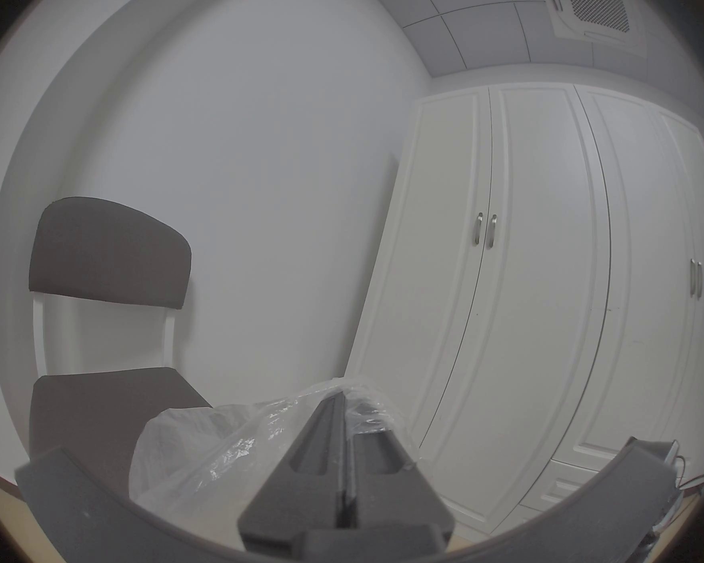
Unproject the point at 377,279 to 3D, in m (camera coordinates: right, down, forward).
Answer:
(0.098, -0.007, 0.814)

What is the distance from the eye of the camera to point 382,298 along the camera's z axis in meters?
0.79

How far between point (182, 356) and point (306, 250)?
602mm

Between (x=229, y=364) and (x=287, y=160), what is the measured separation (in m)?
0.78

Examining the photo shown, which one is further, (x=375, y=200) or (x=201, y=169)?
(x=375, y=200)

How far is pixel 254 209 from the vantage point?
638 mm

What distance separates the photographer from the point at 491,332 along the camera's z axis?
0.53 m

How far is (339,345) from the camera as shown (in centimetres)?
109.8

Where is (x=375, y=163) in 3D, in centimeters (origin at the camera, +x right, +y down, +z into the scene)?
(13.1, -64.5, 104.6)

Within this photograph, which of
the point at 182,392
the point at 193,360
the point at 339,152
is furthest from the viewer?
the point at 339,152

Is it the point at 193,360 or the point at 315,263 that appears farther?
the point at 315,263

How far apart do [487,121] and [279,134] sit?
80.5 centimetres

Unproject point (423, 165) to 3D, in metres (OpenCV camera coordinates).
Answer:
(0.296, -0.482, 0.773)

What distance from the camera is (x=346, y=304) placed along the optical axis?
1.08 metres

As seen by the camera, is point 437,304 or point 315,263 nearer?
point 437,304

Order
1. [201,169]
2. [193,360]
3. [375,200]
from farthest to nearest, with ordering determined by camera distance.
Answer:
[375,200], [193,360], [201,169]

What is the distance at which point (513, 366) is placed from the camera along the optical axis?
0.47m

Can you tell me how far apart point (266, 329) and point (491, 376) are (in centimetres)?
78.2

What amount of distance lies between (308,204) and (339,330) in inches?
25.29

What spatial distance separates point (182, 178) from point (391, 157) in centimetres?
109.7

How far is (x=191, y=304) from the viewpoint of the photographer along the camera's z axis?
53.2 centimetres

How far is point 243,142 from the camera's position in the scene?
551 millimetres

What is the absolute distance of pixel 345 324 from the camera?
109.9cm
